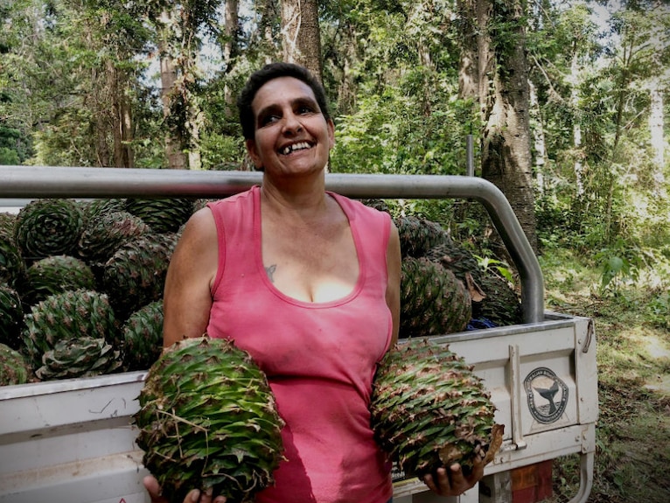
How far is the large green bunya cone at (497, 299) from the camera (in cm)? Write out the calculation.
Endpoints: (497, 275), (498, 326)
Actual size ≈ 25.3 cm
Size in pixels = sqrt((498 - 497)^2 + (326 - 275)^2) = 51 px
Focal length ≈ 590 px
Depth = focal length * actual size / size in pixels = 590 * 25.3 / 51 = 292.7 cm
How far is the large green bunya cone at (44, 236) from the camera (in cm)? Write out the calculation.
Endpoints: (13, 231), (82, 231)
Actual size ≈ 32.8 cm
Size in pixels = 82 - 13 = 69 px
Depth = focal length * actual size / size in pixels = 590 * 32.8 / 69 = 280.5 cm
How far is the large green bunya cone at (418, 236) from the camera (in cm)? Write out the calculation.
Endpoints: (399, 236), (450, 237)
Actual size ≈ 27.0 cm
Size in pixels = sqrt((450 - 399)^2 + (237 - 236)^2) = 51 px
Depth = focal length * actual size / size in pixels = 590 * 27.0 / 51 = 312.4 cm
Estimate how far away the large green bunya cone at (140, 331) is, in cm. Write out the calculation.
Endpoints: (147, 305), (146, 369)
Actual size ≈ 24.8 cm
Size in pixels = sqrt((147 - 146)^2 + (369 - 305)^2) = 64 px
Depth = focal length * actual size / size in pixels = 590 * 24.8 / 64 = 228.6 cm
